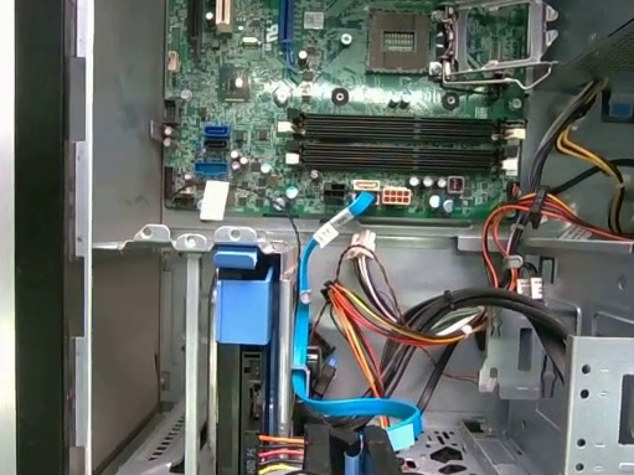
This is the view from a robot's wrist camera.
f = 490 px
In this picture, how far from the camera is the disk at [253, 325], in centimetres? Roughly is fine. 20 centimetres
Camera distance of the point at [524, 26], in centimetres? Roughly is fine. 33 centimetres
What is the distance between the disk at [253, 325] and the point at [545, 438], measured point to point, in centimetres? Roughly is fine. 20 centimetres
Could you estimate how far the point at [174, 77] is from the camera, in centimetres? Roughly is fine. 34 centimetres
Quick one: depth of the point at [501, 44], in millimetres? 331 millimetres
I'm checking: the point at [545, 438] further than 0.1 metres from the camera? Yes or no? yes
